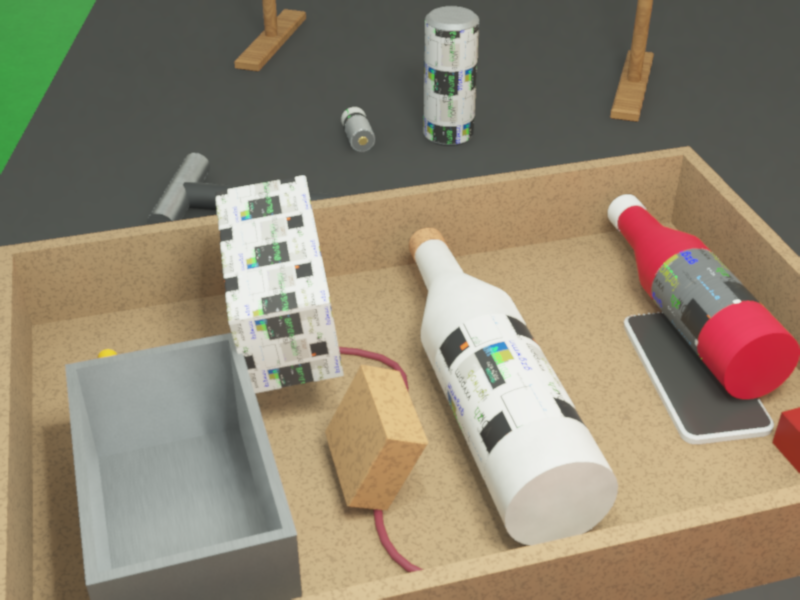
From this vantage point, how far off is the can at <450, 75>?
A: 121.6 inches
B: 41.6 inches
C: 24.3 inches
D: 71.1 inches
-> B
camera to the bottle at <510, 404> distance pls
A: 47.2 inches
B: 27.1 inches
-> B
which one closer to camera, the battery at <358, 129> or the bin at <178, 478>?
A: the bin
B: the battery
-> A
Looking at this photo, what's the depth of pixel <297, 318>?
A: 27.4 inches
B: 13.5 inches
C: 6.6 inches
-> A
